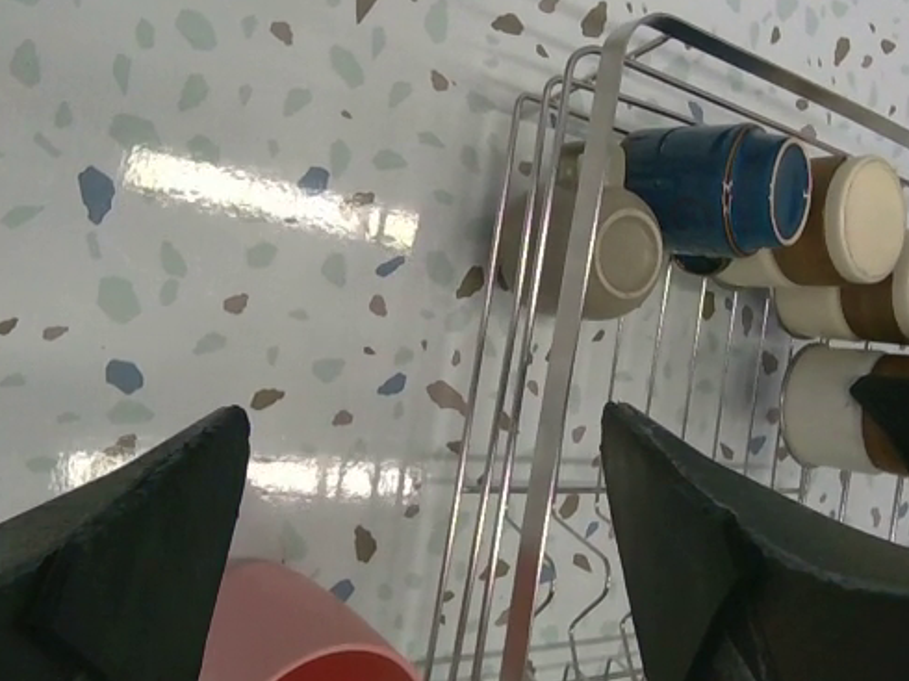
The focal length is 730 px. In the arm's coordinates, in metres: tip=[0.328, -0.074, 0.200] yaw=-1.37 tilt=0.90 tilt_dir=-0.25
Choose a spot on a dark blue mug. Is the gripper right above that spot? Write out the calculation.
Dark blue mug: pixel (724, 190)
Spot straight below the gripper: (228, 331)
Error right in the image ≈ 0.196 m
Error up in the image ≈ 0.062 m
Image right, in the arm's axes = (cos(yaw), sin(yaw)) = (cos(-1.37), sin(-1.37)) = (0.199, -0.980)
Image up, in the arm's axes = (-sin(yaw), cos(yaw)) = (0.980, 0.199)
Move = error right * image right + error up * image up = 0.196 * (0.199, -0.980) + 0.062 * (0.980, 0.199) = (0.100, -0.180) m
Target = tip + move = (0.328, -0.074) + (0.100, -0.180) = (0.428, -0.254) m
Distance to move = sqrt(0.100^2 + (-0.180)^2) = 0.206 m
Lined up (within 0.02 m)? 0.206 >= 0.02, so no
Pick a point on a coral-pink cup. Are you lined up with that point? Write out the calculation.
Coral-pink cup: pixel (275, 642)
Spot straight below the gripper: (228, 331)
Error right in the image ≈ -0.005 m, after correcting for the viewing angle (in raw pixels, the point is right of the landing spot)
Error up in the image ≈ -0.095 m
Image right, in the arm's axes = (cos(yaw), sin(yaw)) = (cos(-1.37), sin(-1.37)) = (0.199, -0.980)
Image up, in the arm's axes = (-sin(yaw), cos(yaw)) = (0.980, 0.199)
Move = error right * image right + error up * image up = -0.005 * (0.199, -0.980) + (-0.095) * (0.980, 0.199) = (-0.094, -0.014) m
Target = tip + move = (0.328, -0.074) + (-0.094, -0.014) = (0.234, -0.088) m
Distance to move = sqrt((-0.094)^2 + (-0.014)^2) = 0.095 m
Lined up (within 0.02 m)? 0.095 >= 0.02, so no
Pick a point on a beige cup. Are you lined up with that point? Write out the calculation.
Beige cup: pixel (629, 253)
Spot straight below the gripper: (228, 331)
Error right in the image ≈ 0.154 m
Error up in the image ≈ 0.034 m
Image right, in the arm's axes = (cos(yaw), sin(yaw)) = (cos(-1.37), sin(-1.37)) = (0.199, -0.980)
Image up, in the arm's axes = (-sin(yaw), cos(yaw)) = (0.980, 0.199)
Move = error right * image right + error up * image up = 0.154 * (0.199, -0.980) + 0.034 * (0.980, 0.199) = (0.064, -0.144) m
Target = tip + move = (0.328, -0.074) + (0.064, -0.144) = (0.392, -0.218) m
Distance to move = sqrt(0.064^2 + (-0.144)^2) = 0.158 m
Lined up (within 0.02 m)? 0.158 >= 0.02, so no
